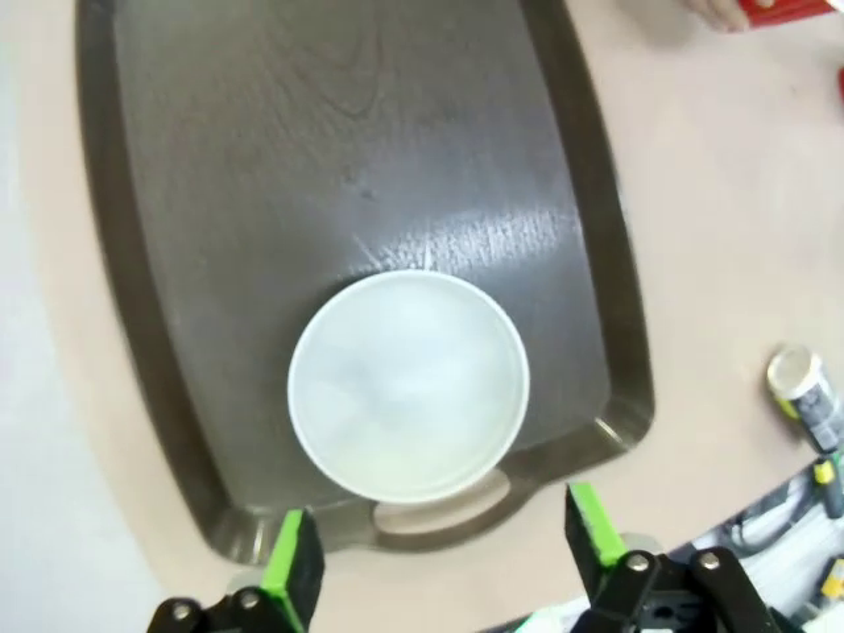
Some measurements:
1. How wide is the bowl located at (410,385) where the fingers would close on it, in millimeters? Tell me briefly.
The width across the bowl located at (410,385) works out to 113 mm.
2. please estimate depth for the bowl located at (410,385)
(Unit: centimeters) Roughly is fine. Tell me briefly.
The camera is separated from the bowl located at (410,385) by 26 cm.
